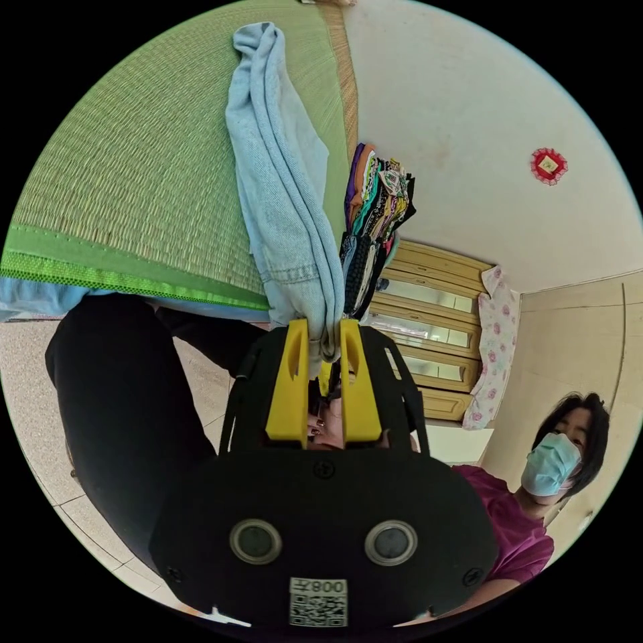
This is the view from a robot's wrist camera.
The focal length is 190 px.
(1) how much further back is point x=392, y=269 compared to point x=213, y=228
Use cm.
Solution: about 193 cm
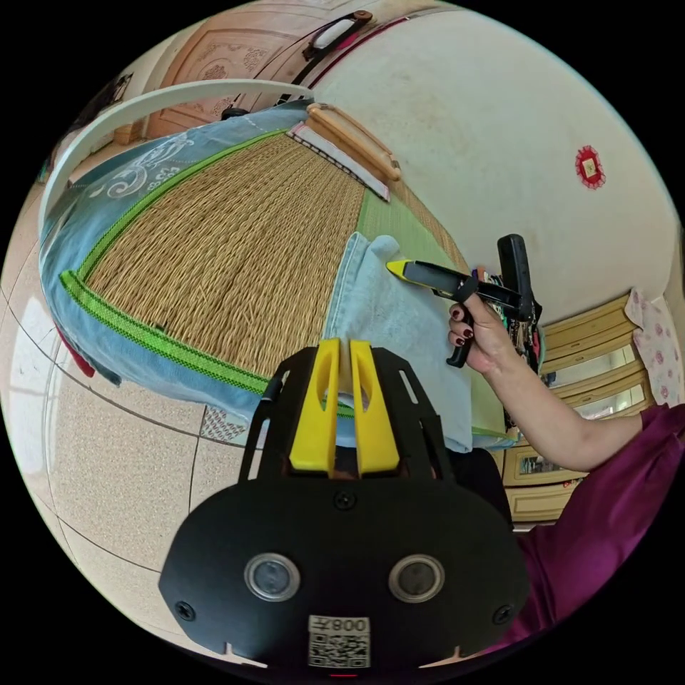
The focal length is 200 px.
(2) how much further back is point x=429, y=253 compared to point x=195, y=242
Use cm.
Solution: about 57 cm
